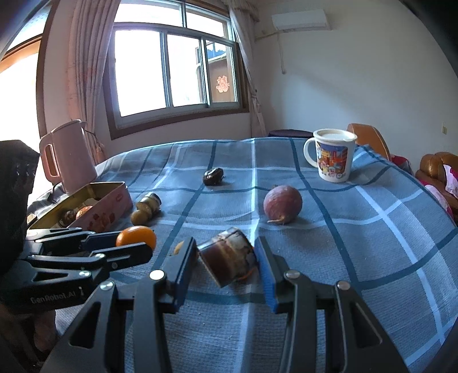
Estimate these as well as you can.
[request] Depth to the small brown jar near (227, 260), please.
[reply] Somewhere near 10.1 cm.
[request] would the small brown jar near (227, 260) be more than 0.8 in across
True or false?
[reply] True.
